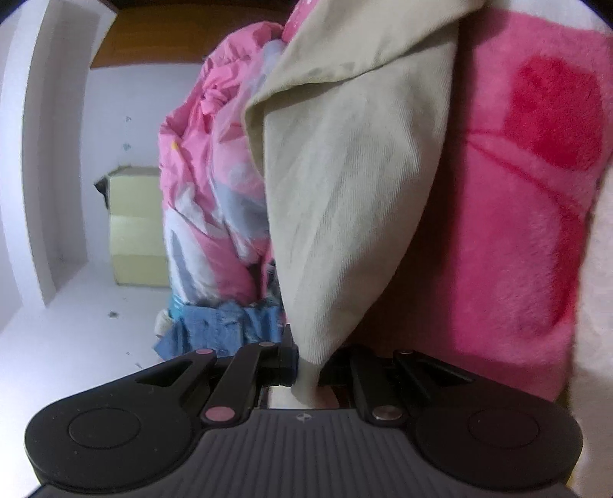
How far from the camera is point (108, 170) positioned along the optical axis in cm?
223.6

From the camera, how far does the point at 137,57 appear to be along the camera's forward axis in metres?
1.581

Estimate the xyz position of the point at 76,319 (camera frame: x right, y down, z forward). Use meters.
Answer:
(-1.943, 0.484, 1.834)

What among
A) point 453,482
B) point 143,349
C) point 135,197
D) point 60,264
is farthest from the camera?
point 60,264

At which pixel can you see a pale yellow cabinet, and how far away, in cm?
(134,226), 217.6 cm

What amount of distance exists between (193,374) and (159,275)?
8.835 ft

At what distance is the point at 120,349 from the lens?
1731mm

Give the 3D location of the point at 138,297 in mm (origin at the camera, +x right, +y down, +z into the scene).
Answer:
(-1538, 316, 2329)

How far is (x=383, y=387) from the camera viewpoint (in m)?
0.067

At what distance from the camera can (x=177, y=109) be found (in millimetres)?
879

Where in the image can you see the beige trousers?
[345,192]

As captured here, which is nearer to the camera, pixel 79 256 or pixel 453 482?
pixel 453 482

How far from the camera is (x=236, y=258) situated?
0.733m

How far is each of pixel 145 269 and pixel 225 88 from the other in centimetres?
205.9

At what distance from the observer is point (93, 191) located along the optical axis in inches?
89.46

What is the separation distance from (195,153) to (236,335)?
547 mm

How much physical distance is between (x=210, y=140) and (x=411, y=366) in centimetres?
83.9

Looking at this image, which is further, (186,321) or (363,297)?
(186,321)

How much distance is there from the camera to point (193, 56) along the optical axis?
1.713 metres

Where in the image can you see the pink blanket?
[517, 230]
